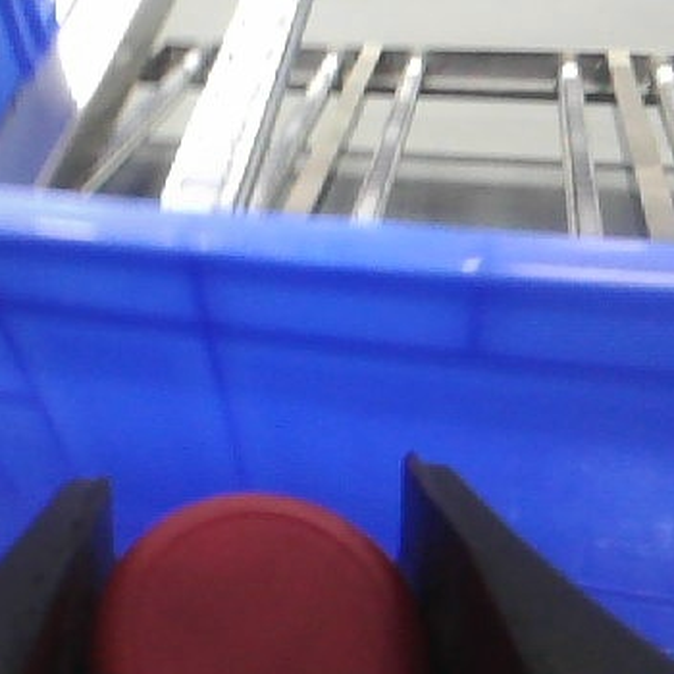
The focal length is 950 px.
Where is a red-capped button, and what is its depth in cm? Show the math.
Pixel: (259, 634)
Edges: (97, 631), (420, 631)
Size in pixels = 420 - 97 = 323 px
Real size ≈ 3.3 cm
Depth = focal length × real size / size in pixels = 950 × 3.3 / 323 = 9.7 cm
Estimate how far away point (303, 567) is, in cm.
10.1
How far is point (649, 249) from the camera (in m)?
0.215
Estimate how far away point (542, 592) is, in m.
0.084
